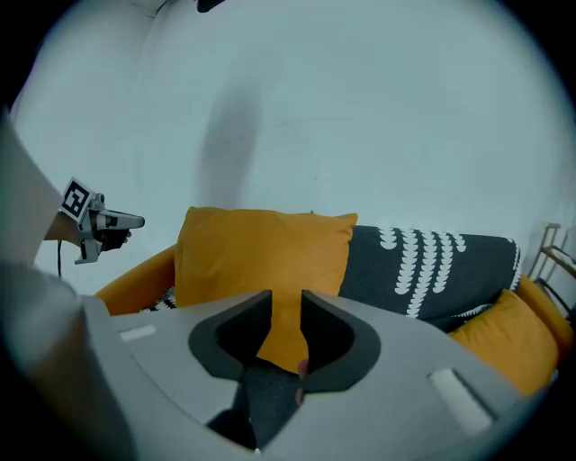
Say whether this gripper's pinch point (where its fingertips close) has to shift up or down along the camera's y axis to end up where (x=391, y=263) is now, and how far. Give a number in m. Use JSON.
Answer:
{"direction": "down", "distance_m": 0.047}

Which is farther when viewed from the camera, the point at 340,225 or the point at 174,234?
the point at 174,234

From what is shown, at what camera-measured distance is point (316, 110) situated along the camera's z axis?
296mm

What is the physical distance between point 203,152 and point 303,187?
0.420 metres

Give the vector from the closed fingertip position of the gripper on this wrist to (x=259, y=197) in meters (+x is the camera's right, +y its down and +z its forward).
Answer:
(-0.088, -0.145, 0.330)

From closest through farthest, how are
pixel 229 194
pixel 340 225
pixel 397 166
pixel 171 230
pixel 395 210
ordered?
pixel 340 225 → pixel 397 166 → pixel 395 210 → pixel 229 194 → pixel 171 230

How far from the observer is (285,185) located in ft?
1.302

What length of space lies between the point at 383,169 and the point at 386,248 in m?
0.206

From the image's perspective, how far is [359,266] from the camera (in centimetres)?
33.0

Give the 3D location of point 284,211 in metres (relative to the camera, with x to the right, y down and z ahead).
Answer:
(-0.011, -0.045, 0.425)

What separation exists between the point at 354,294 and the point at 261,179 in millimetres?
443

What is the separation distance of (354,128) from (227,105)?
419 mm

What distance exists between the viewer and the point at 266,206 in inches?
17.28

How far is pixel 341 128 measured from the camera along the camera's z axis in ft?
0.972

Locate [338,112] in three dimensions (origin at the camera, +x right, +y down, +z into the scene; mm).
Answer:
(132, -296, 282)

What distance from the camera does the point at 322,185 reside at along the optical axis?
0.364 m

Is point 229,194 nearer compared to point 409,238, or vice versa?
point 409,238

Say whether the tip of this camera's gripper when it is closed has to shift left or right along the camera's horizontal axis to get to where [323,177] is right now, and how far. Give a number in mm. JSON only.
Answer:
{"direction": "right", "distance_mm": 104}

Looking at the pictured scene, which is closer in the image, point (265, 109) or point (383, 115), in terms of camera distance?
point (383, 115)

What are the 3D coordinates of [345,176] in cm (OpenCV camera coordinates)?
(15.2, -13.1, 33.8)

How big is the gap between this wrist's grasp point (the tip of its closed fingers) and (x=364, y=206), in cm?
34.2

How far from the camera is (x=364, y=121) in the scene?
271 millimetres

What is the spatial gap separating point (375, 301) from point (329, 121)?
512 mm

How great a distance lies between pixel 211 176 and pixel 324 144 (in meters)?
0.418

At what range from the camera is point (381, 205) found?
0.332m

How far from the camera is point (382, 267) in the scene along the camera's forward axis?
12.28 inches

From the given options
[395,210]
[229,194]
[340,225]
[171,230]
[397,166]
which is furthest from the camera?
[171,230]
